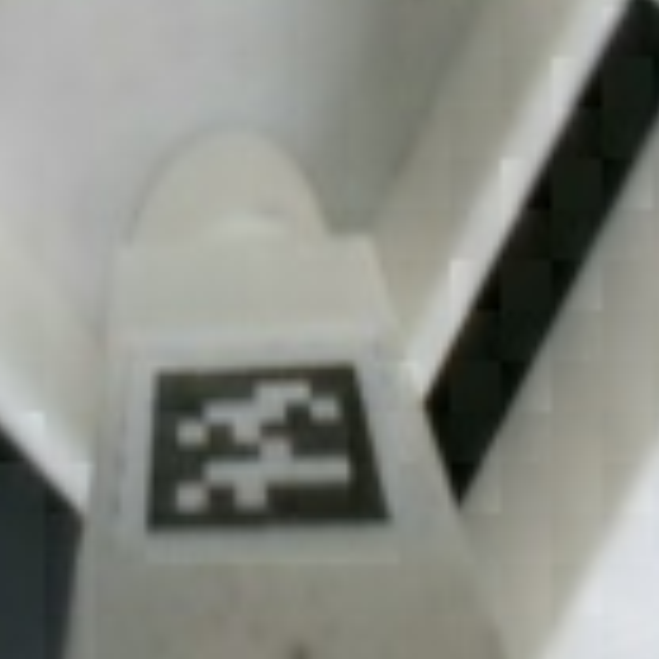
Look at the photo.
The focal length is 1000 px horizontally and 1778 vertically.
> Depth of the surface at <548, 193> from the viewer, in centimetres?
16
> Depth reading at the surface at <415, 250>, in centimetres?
14
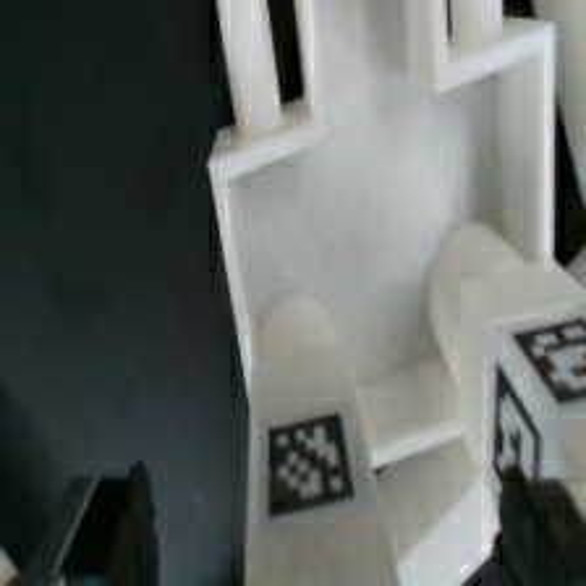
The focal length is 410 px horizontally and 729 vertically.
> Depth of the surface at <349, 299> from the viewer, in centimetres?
16
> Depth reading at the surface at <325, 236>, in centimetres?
15
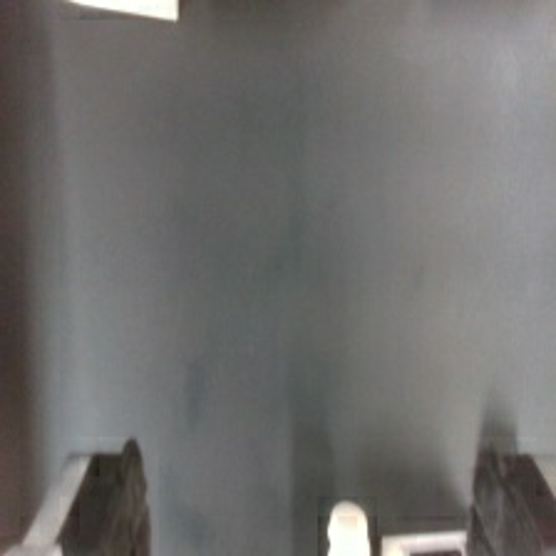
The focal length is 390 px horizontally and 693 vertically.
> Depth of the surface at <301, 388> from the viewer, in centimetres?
14
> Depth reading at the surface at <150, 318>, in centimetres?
14
